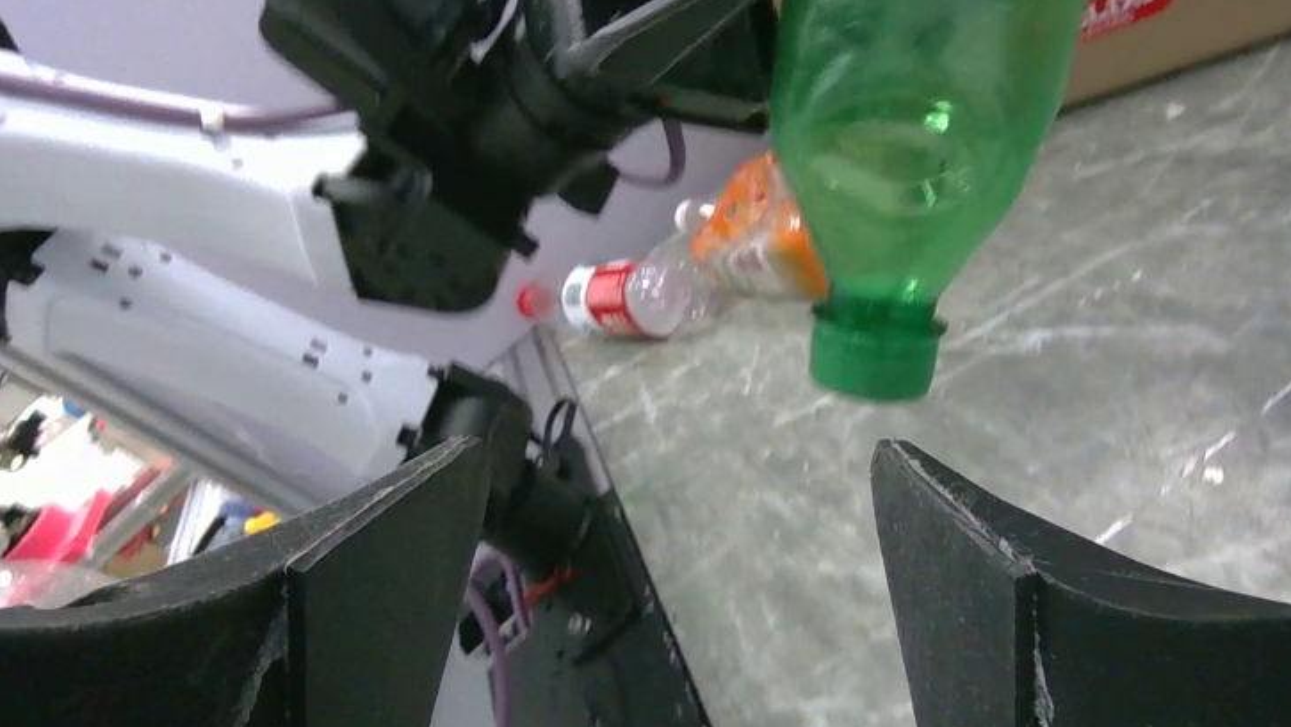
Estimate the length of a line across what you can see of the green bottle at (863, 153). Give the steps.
Physical span ≈ 5.2 cm
Edges: (774, 143), (1027, 173)
Span in pixels = √((1027 - 774)² + (173 - 143)²) = 255 px
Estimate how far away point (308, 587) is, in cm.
8.4
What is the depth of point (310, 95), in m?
0.62
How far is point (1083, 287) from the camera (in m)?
0.43
